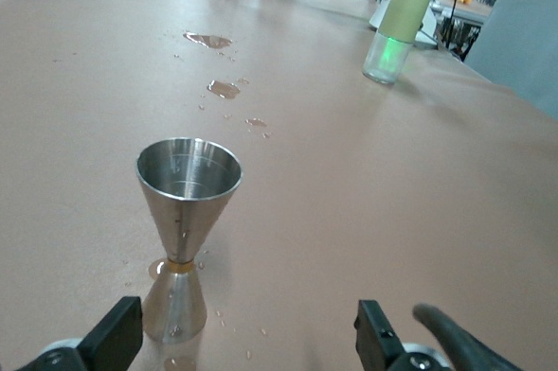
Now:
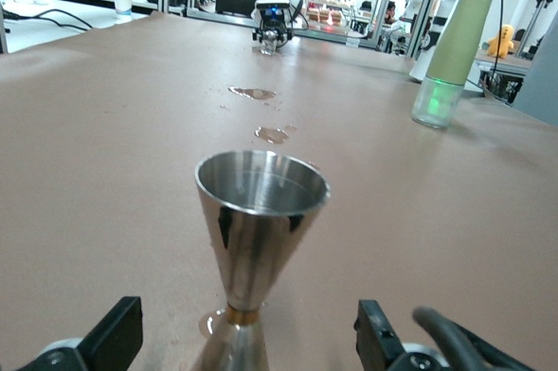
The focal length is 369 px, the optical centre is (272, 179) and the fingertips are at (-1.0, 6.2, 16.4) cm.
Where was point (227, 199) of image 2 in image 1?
[164, 178]
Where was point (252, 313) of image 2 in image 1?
[187, 264]
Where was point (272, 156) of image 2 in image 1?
[200, 142]
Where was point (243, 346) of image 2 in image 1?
[181, 288]
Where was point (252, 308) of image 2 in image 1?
[186, 260]
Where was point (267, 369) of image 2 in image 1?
[203, 303]
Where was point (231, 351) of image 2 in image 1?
[172, 292]
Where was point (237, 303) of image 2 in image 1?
[174, 257]
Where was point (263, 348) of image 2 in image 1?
[199, 288]
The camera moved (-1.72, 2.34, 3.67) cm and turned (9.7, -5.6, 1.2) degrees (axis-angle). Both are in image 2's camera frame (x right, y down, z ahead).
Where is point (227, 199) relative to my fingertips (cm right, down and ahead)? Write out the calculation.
Match in image 1: (164, 178)
Lens distortion: small
Corrected for the turn = (164, 178) rotated by (-9.7, 5.6, -1.2) degrees = (202, 242)
Shift in y = 242 - 199 = 43 px
Pixels from centre = 242 - 179 = 63 px
Depth = (focal length * move down - pixels from centre * move ahead) / shift = (369 * 2.34 - 63 * 3.67) / 43 = (863.46 - 231.21) / 43 = 632.25 / 43 = 14.7 cm
Right of the camera = (x - centre x) * depth / focal length = (227 - 272) * 14.7 / 369 = -1.8 cm
Down from the camera = (y - centre y) * depth / focal length = (199 - 179) * 14.7 / 369 = 0.8 cm
Offset = (right, down, depth) - fingertips = (-1.8, 0.8, 14.7) - (-1.0, 6.2, 16.4) = (-0.8, -5.4, -1.7) cm
Would the fingertips close on that exact spot? no
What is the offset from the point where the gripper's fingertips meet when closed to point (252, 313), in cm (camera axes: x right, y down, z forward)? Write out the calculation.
Match in image 1: (187, 264)
Lens distortion: small
Corrected for the turn = (187, 264) rotated by (-9.7, 5.6, -1.2) degrees = (223, 332)
Shift in x = 223 - 252 = -29 px
Pixels from centre = 223 - 272 = -49 px
Depth = (focal length * move right - pixels from centre * move ahead) / shift = (369 * (-1.72) - (-49) * 3.67) / (-29) = (-634.68 - (-179.83)) / (-29) = -454.85 / (-29) = 15.7 cm
Right of the camera = (x - centre x) * depth / focal length = (252 - 272) * 15.7 / 369 = -0.9 cm
Down from the camera = (y - centre y) * depth / focal length = (313 - 179) * 15.7 / 369 = 5.7 cm
Offset = (right, down, depth) - fingertips = (-0.9, 5.7, 15.7) - (-1.0, 6.2, 16.4) = (0.1, -0.5, -0.7) cm
Would the fingertips close on that exact spot? yes
